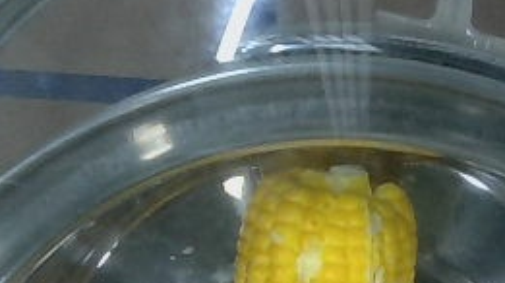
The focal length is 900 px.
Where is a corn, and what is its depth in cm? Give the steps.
Pixel: (322, 235)
Edges: (234, 279), (409, 199)
Size in the image = √((409 − 234)² + (279 − 199)²) = 192 px
True size ≈ 5.4 cm
Depth = focal length × true size / size in the image = 900 × 5.4 / 192 = 25.3 cm
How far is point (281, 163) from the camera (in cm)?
24.8
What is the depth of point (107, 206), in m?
0.213
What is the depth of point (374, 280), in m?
0.241
